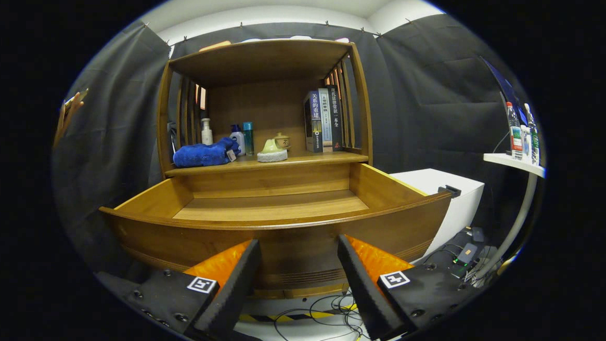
From the camera's viewpoint, the closer of the folded blue towel at x=204, y=154 and the point at x=285, y=58 is the folded blue towel at x=204, y=154.
Straight-line distance, the folded blue towel at x=204, y=154 to the wooden countertop at x=323, y=158: 12.3 inches.
Measured from the camera, the pulled-out wooden drawer at x=271, y=208 is 16.1 inches away.
Between the point at x=372, y=92 and the wooden countertop at x=323, y=158, the one more in the foreground is the wooden countertop at x=323, y=158.
In the depth comparison of the point at x=391, y=127 and the point at x=426, y=132, the closer one is the point at x=426, y=132.
When the point at x=295, y=138 and the point at x=421, y=94 are compared by camera distance, the farther is the point at x=421, y=94.
Between the point at x=421, y=94 and the pulled-out wooden drawer at x=271, y=208, the distance is 53.2 inches.
